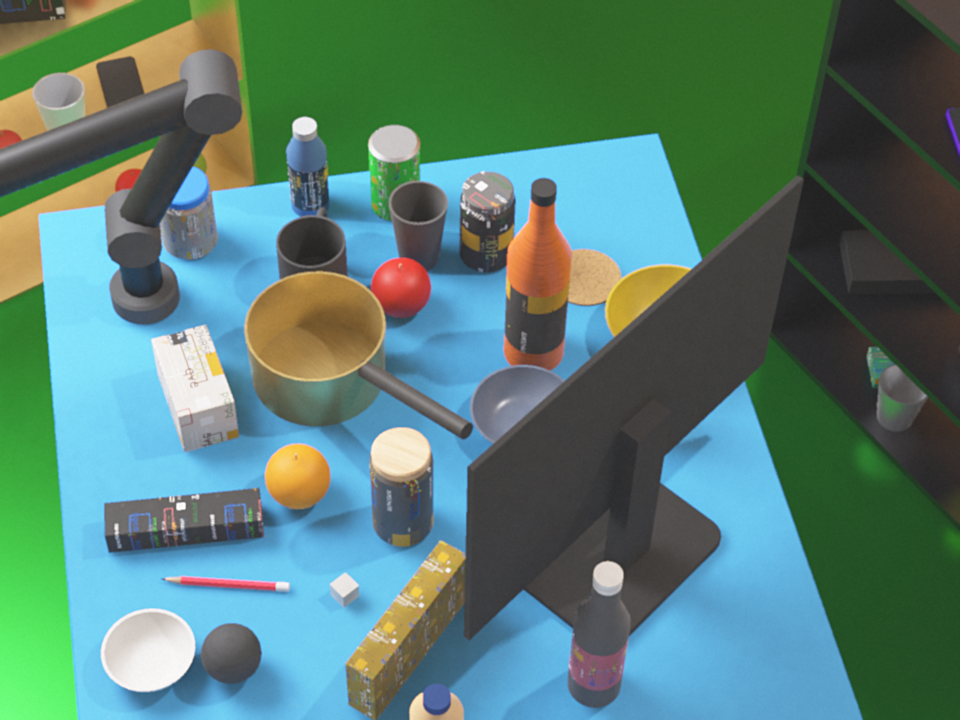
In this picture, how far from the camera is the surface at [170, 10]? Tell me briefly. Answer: Close to 4.01 metres.
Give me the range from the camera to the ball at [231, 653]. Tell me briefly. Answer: 2.12 metres from the camera.
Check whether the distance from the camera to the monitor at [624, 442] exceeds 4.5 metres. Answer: No
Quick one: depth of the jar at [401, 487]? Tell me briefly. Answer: 2.17 metres, roughly.
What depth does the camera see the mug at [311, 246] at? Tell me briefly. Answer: 2.53 metres.
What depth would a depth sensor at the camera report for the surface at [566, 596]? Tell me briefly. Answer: Somewhere near 2.23 metres.
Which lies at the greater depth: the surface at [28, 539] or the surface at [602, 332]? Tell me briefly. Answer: The surface at [28, 539], it's more distant.
